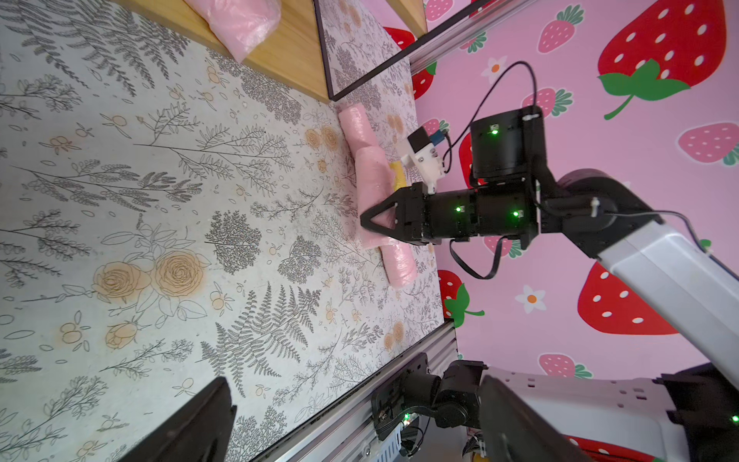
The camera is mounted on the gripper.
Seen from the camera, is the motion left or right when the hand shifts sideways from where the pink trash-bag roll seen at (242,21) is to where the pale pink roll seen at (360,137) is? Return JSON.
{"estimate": "right"}
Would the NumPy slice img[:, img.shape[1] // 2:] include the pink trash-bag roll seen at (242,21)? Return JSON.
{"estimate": "no"}
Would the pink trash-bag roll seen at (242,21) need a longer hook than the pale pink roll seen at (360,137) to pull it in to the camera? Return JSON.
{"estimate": "no"}
